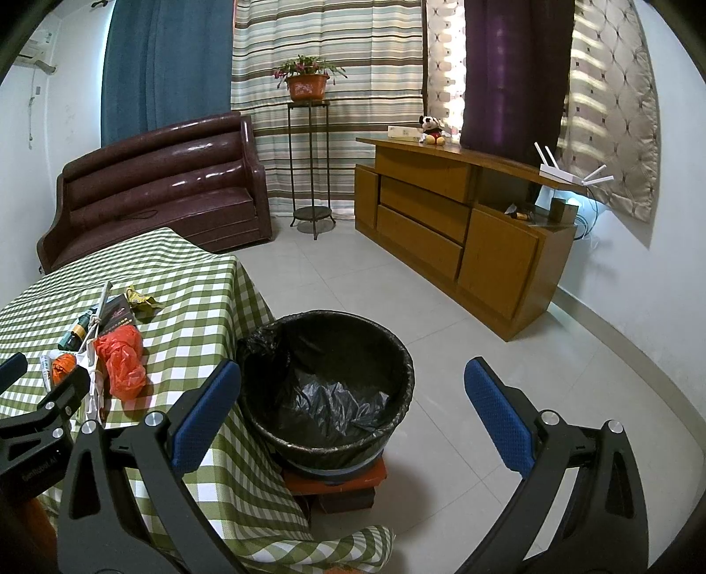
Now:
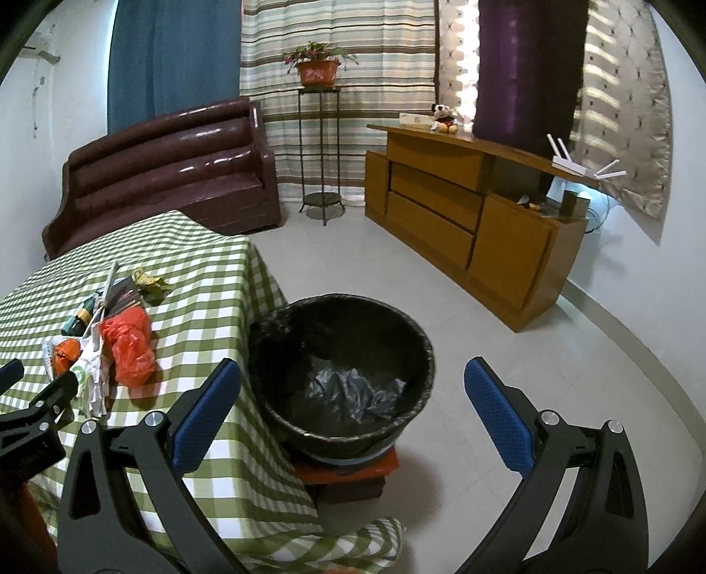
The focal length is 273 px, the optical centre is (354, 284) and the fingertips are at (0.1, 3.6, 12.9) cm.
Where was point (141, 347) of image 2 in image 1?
[133, 363]
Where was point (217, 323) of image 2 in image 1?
[203, 341]
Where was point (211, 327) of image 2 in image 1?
[198, 344]
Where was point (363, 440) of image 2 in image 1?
[344, 452]
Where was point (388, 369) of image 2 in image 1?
[373, 383]
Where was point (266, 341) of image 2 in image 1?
[252, 357]
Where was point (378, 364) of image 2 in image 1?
[364, 377]
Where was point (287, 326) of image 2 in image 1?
[272, 342]
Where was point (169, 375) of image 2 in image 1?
[159, 389]
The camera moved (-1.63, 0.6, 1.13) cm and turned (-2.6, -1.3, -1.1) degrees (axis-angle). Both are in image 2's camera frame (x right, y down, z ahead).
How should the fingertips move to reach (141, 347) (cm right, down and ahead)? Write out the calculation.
Match in image 1: (133, 363)
Lens distortion: too large to triangulate
Depth by eye ≈ 16.1 cm
Right of the camera ≈ -16.8 cm
Down from the camera ≈ 5.0 cm
From the fingertips = (right, down, depth) - fingertips = (-16.8, 5.0, 16.1) - (0.1, 3.6, 12.9) = (-16.9, 1.4, 3.2) cm
Between the fingers? no
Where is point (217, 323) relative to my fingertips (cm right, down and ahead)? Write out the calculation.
Match in image 1: (203, 341)
Lens distortion: too large to triangulate
Depth by eye ≈ 23.2 cm
Right of the camera ≈ -12.9 cm
Down from the camera ≈ 3.7 cm
From the fingertips = (right, down, depth) - fingertips = (-12.9, 3.7, 23.2) - (0.1, 3.6, 12.9) = (-13.0, 0.1, 10.3) cm
Between the fingers? no
